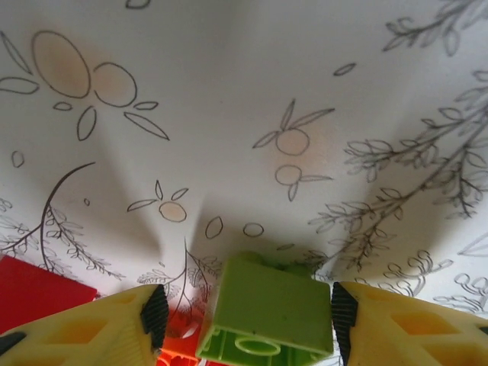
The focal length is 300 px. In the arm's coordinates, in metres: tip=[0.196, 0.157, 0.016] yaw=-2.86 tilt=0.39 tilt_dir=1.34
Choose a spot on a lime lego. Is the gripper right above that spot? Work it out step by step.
Lime lego: pixel (267, 304)
Where the gripper would land: (250, 296)
Offset right in the picture ~ 0.006 m
Offset up in the picture ~ 0.010 m, ignoring height (the point only appears below the landing spot because of the viewpoint)
Picture right, in the arm's axes = (cos(yaw), sin(yaw)) = (cos(-2.86), sin(-2.86)) = (-0.961, -0.278)
Picture up, in the arm's axes = (-sin(yaw), cos(yaw)) = (0.278, -0.961)
Move = offset right * picture right + offset up * picture up = 0.006 * (-0.961, -0.278) + 0.010 * (0.278, -0.961) = (-0.003, -0.011) m
Goal = tip + move = (0.196, 0.157) + (-0.003, -0.011) = (0.193, 0.146) m
Distance to move = sqrt((-0.003)**2 + (-0.011)**2) = 0.011 m
Lined up (within 0.02 m)? 0.011 < 0.02, so yes
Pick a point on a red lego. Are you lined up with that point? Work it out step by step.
Red lego: pixel (39, 293)
Where the gripper would land: (250, 296)
Offset right in the picture ~ -0.085 m
Offset up in the picture ~ -0.022 m
Picture right, in the arm's axes = (cos(yaw), sin(yaw)) = (cos(-2.86), sin(-2.86)) = (-0.961, -0.278)
Picture up, in the arm's axes = (-sin(yaw), cos(yaw)) = (0.278, -0.961)
Move = offset right * picture right + offset up * picture up = -0.085 * (-0.961, -0.278) + (-0.022) * (0.278, -0.961) = (0.076, 0.045) m
Goal = tip + move = (0.196, 0.157) + (0.076, 0.045) = (0.272, 0.202) m
Distance to move = sqrt(0.076**2 + 0.045**2) = 0.088 m
Lined up (within 0.02 m)? 0.088 >= 0.02, so no
